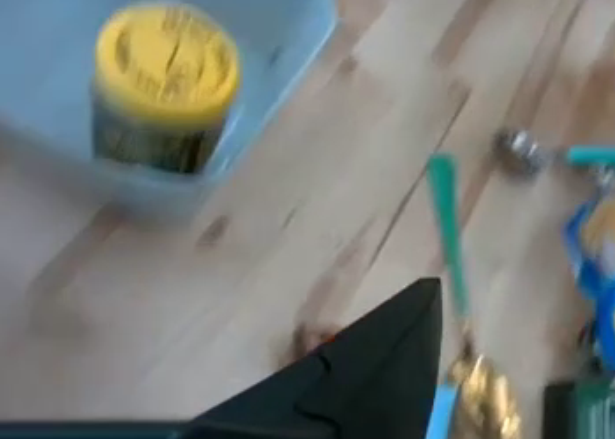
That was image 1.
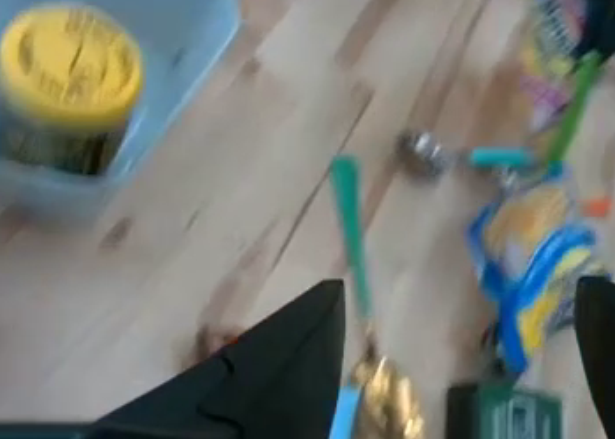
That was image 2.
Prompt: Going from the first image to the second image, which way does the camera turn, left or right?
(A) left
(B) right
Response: B

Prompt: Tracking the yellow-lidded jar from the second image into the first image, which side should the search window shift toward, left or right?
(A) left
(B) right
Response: B

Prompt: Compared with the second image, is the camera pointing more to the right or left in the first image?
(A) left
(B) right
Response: A

